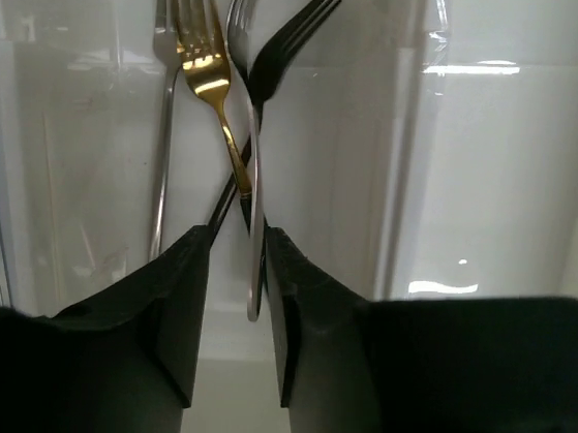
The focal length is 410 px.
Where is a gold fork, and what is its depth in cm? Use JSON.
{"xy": [207, 68], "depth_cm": 20.7}
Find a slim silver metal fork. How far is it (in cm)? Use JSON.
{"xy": [162, 35], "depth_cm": 21.2}
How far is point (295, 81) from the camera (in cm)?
21.4
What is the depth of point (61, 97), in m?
0.167
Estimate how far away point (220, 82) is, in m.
0.209
